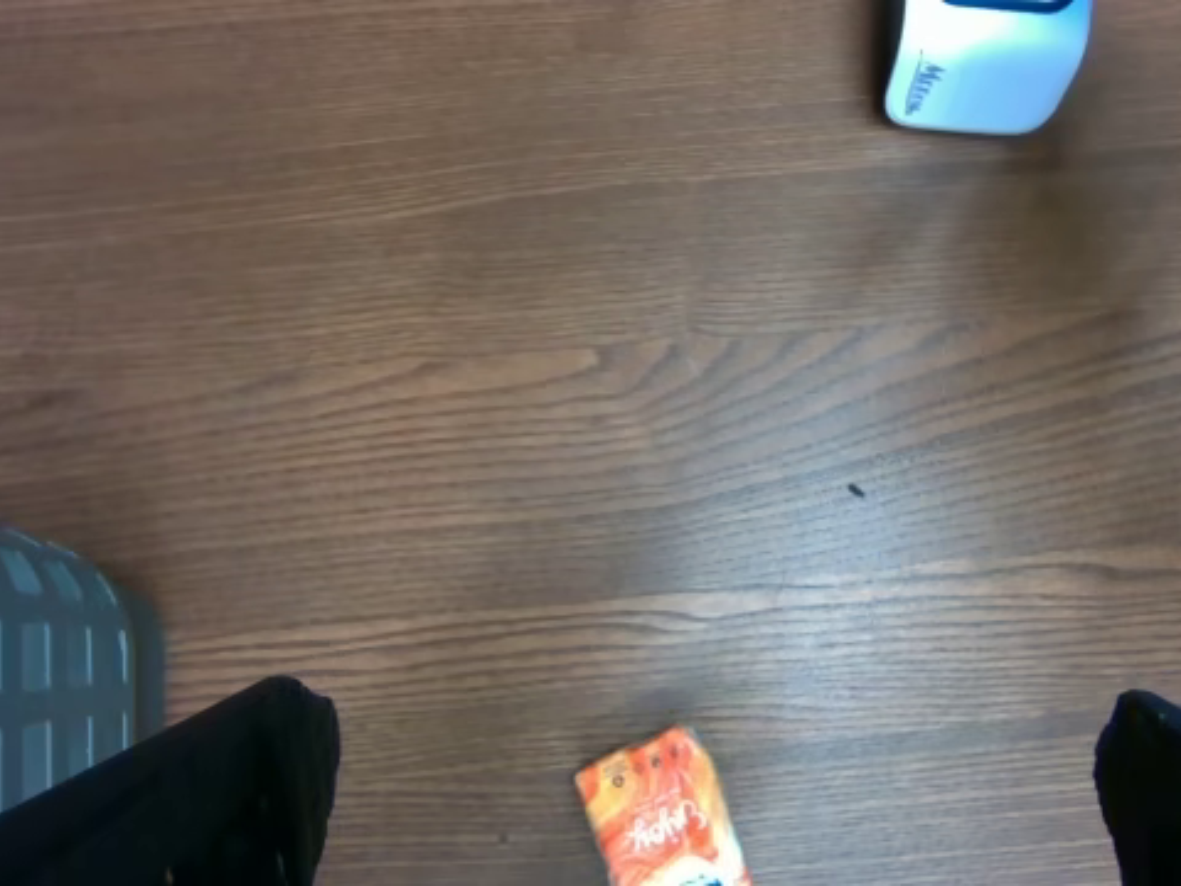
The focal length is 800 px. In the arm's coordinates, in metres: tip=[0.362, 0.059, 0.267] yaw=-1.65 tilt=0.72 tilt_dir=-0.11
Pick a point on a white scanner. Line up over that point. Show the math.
White scanner: at (980, 62)
Going straight down, the gripper lands at: (686, 678)
Gap right in the picture ≈ 0.138 m
Gap up in the picture ≈ 0.288 m
Picture right, in the arm's axes = (cos(yaw), sin(yaw)) = (cos(-1.65), sin(-1.65)) = (-0.079, -0.997)
Picture up, in the arm's axes = (-sin(yaw), cos(yaw)) = (0.997, -0.079)
Move = gap right × picture right + gap up × picture up = 0.138 × (-0.079, -0.997) + 0.288 × (0.997, -0.079) = (0.276, -0.160) m
New position = tip + move = (0.362, 0.059) + (0.276, -0.160) = (0.638, -0.101) m
Length of the move = √(0.276² + (-0.160)²) = 0.319 m
Lined up to begin with (within 0.02 m)? 0.319 ≥ 0.02, so no
